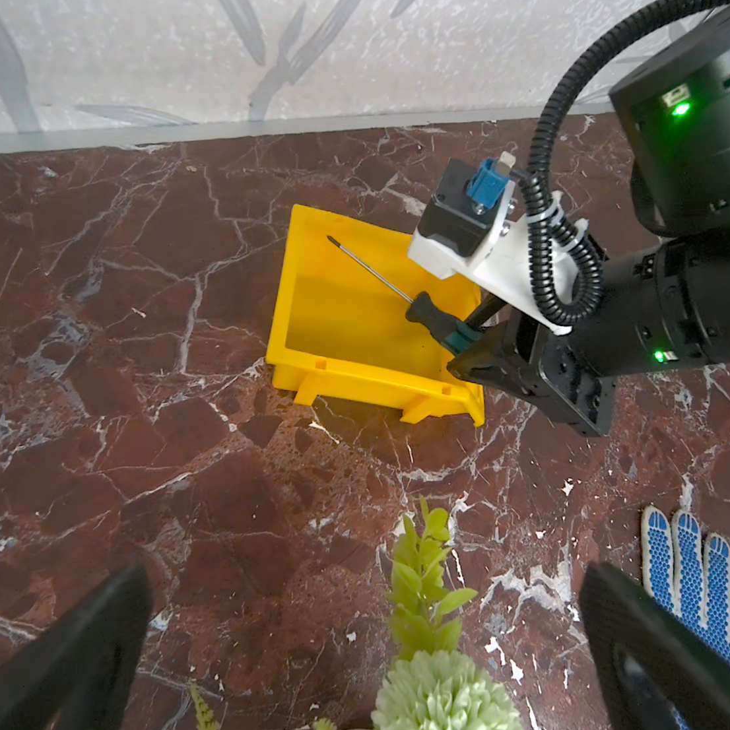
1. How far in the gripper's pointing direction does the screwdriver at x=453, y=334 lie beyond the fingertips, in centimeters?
22.3 centimeters
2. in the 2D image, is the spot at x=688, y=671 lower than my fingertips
yes
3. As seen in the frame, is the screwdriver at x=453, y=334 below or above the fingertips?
above
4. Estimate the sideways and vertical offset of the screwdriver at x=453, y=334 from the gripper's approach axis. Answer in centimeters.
right: 6.4 centimeters; down: 5.4 centimeters
